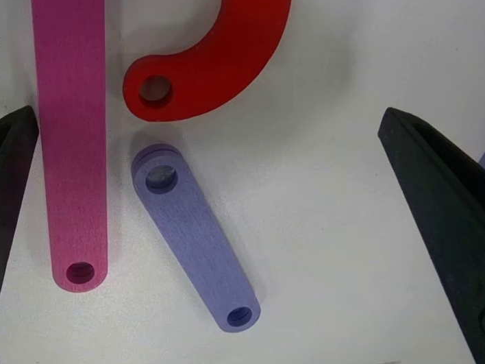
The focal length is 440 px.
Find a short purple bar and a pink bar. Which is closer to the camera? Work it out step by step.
Short purple bar: at (196, 242), depth ≈ 15.2 cm
Pink bar: at (67, 104), depth ≈ 11.9 cm
Compare the depths: 11.9 < 15.2
Answer: pink bar
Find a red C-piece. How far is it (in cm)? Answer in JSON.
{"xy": [238, 22], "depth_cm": 12.4}
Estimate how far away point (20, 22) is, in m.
0.117
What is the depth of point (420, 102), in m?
0.155
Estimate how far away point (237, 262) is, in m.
0.161
